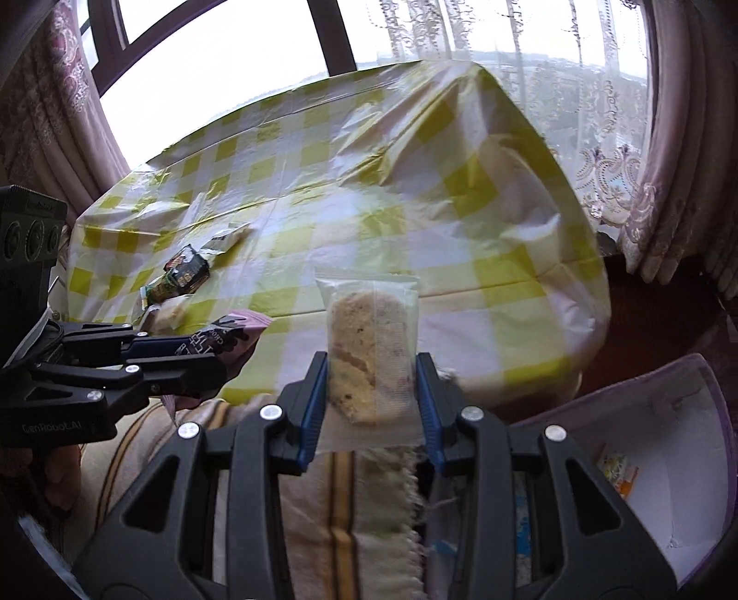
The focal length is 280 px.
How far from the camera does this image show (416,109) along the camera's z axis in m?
0.321

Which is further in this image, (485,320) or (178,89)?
(178,89)

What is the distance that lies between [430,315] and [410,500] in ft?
0.459

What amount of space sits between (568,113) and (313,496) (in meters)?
0.993

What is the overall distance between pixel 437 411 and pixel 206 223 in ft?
1.717

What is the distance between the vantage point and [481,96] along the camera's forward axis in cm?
23.7

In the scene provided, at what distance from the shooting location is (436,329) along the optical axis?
0.214m

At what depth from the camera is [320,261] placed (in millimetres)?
299

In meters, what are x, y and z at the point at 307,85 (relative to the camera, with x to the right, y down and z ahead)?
(-0.151, -0.458, 0.512)

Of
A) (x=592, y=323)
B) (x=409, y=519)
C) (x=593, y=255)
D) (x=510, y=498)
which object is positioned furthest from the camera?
(x=593, y=255)

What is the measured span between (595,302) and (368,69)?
60.5 cm

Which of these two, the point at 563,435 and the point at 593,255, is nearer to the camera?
the point at 563,435

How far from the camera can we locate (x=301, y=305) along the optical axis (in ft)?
0.860

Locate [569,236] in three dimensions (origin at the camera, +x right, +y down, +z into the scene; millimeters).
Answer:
(173, -45, 205)

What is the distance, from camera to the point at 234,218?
43.2 cm

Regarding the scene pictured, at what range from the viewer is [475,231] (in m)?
0.268

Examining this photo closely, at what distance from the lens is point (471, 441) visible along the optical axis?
7.1cm
